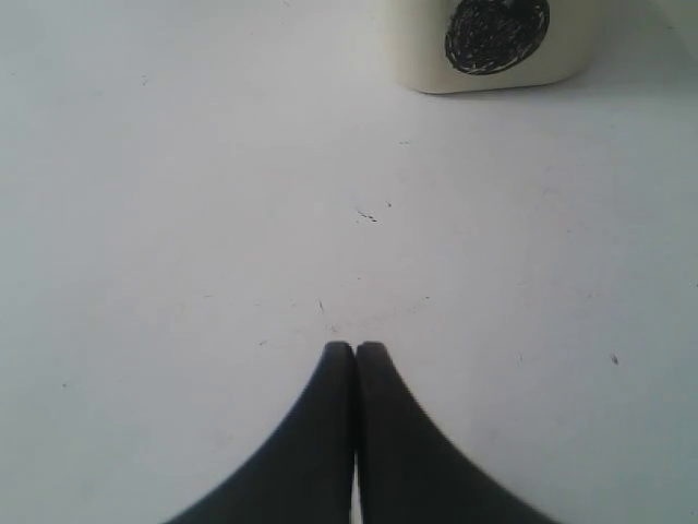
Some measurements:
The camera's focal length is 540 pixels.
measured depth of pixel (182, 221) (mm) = 334
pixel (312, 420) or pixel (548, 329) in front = pixel (312, 420)
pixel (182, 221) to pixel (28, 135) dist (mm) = 175
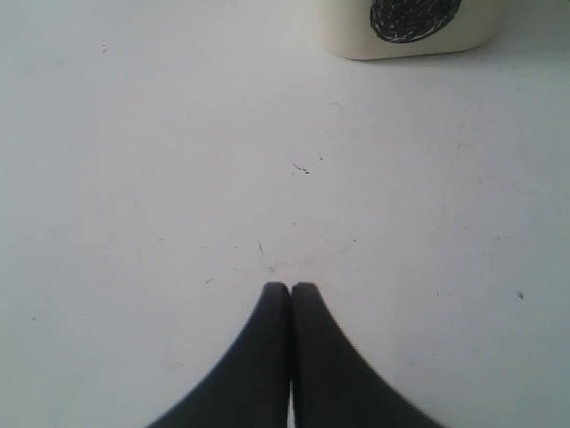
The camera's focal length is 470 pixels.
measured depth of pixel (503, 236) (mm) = 275
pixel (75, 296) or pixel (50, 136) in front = pixel (75, 296)
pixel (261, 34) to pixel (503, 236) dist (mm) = 296
